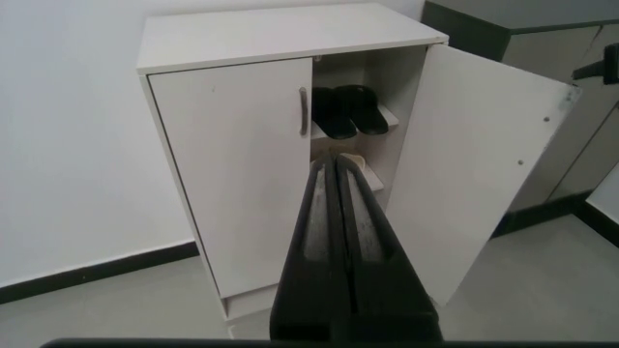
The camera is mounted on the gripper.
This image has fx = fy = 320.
<question>What distance is the spot at <505, 275> from the camera at? No need to be exact.</question>
<answer>1.03 meters</answer>
<question>closest to cam between the spot at <15, 81> and the spot at <42, 322>?</question>
<answer>The spot at <15, 81></answer>
<question>Determine whether the spot at <246, 332> is positioned at a distance of less than 1.6 meters from the camera. True or false?</question>
<answer>True</answer>
<question>Of the two, the spot at <374, 151> and the spot at <164, 261>, which is closest to the camera?</question>
<answer>The spot at <374, 151></answer>
<question>What distance is the spot at <576, 168> from the camera at? No need to be exact.</question>
<answer>1.00 meters</answer>
<question>Compute the norm of the vector from the spot at <246, 332> to the spot at <15, 81>. No need to be exact.</question>
<answer>0.76 meters</answer>
